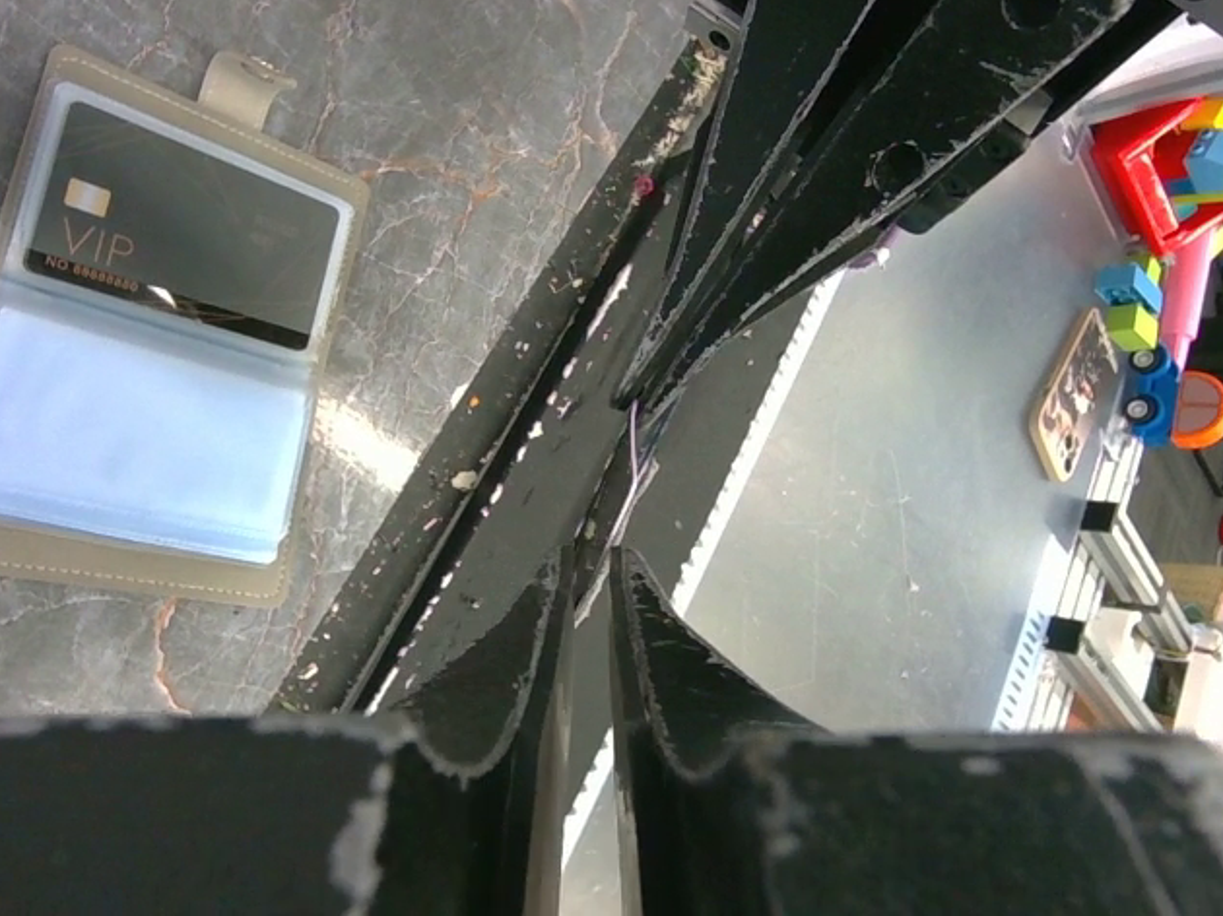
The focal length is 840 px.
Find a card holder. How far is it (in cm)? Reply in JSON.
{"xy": [127, 429], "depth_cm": 25.4}
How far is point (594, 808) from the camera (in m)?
0.113
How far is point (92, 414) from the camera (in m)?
0.248
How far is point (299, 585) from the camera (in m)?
0.305
